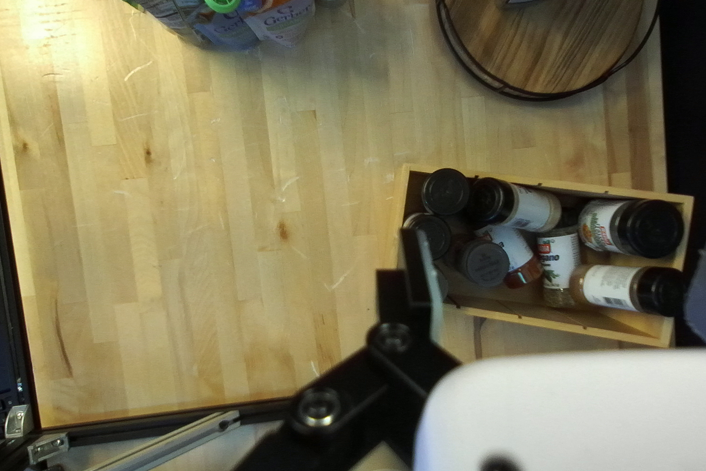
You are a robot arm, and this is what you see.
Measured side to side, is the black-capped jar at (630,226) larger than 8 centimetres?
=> no
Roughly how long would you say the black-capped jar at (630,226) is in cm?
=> 10.0 centimetres
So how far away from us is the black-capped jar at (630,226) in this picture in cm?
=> 45.3 centimetres
